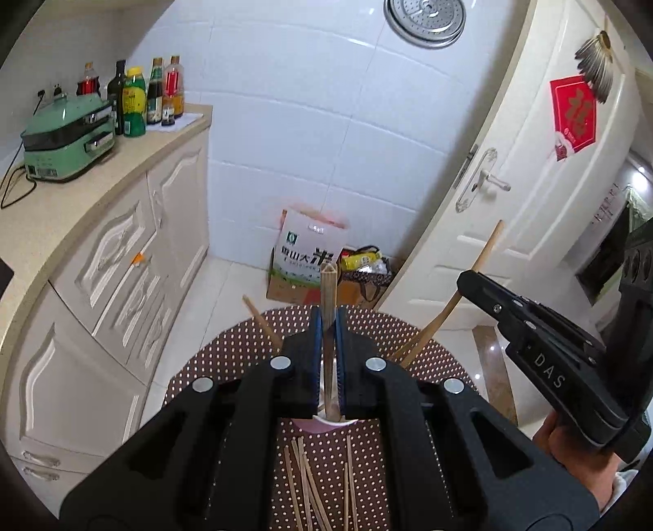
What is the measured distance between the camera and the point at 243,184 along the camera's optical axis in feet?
3.279

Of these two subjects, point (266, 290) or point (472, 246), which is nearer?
point (472, 246)

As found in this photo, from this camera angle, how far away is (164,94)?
23.94 inches

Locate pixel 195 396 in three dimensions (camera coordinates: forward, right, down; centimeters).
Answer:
(5.6, -3.8, 4.1)

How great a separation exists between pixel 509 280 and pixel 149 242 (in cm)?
158.4

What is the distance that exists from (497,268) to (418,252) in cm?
48.8

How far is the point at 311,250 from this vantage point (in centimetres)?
101.2

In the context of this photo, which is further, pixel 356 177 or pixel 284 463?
pixel 356 177

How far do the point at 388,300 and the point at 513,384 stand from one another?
3.809 feet

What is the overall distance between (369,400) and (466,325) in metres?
1.649

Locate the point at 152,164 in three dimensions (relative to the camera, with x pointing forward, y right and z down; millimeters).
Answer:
(532, -475, -239)

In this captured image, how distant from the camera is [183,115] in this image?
2.420 ft

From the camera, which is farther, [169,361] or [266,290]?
[266,290]

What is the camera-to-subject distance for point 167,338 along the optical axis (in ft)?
2.881

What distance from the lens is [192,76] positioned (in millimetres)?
670

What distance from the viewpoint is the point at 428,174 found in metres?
0.930

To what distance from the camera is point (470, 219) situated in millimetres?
802
